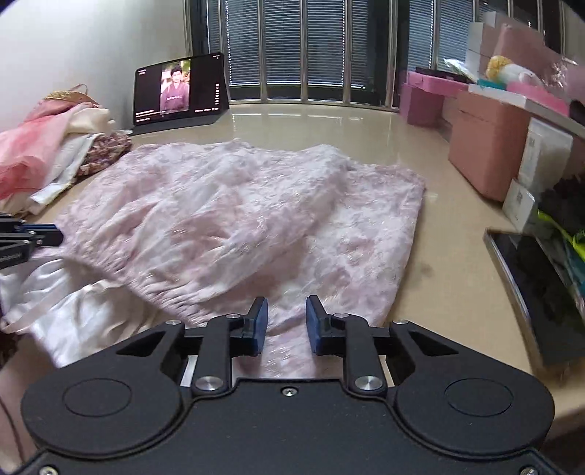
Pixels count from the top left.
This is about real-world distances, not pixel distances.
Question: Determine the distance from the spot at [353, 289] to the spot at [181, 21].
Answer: 111.7 centimetres

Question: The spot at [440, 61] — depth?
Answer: 59.0 centimetres

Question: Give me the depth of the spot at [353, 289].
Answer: 15.8 centimetres

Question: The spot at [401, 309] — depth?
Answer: 17.0 centimetres

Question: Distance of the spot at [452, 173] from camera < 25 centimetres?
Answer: Nope

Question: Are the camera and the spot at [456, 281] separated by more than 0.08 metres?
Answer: Yep

